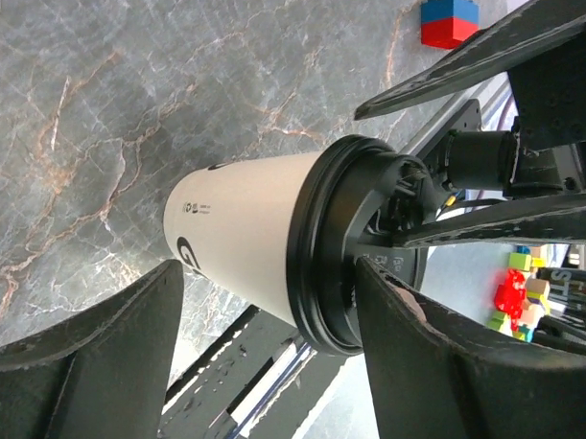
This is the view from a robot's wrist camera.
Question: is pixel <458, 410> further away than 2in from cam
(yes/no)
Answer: Yes

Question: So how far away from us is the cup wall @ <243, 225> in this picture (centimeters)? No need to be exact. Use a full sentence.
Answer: In camera coordinates, the cup wall @ <243, 225> has a depth of 17cm.

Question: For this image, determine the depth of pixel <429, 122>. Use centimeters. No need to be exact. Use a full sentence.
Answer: From where the picture was taken, pixel <429, 122> is about 45cm away.

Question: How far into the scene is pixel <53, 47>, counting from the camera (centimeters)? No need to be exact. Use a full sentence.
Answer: Relative to the camera, pixel <53, 47> sits at a depth of 18cm.

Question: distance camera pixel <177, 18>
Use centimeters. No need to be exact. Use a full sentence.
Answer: In this image, the depth of pixel <177, 18> is roughly 22cm.

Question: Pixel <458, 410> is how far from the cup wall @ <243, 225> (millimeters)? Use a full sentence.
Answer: The cup wall @ <243, 225> and pixel <458, 410> are 113mm apart.

